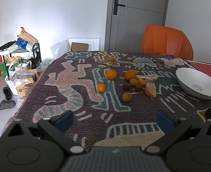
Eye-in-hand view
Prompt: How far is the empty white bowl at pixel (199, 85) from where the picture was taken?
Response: 421 mm.

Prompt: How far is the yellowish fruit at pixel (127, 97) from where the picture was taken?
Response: 334 mm.

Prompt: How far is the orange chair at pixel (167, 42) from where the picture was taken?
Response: 919 mm.

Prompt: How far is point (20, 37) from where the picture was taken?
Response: 1494 mm.

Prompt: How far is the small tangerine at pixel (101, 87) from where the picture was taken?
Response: 366 mm.

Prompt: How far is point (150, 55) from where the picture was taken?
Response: 669 mm.

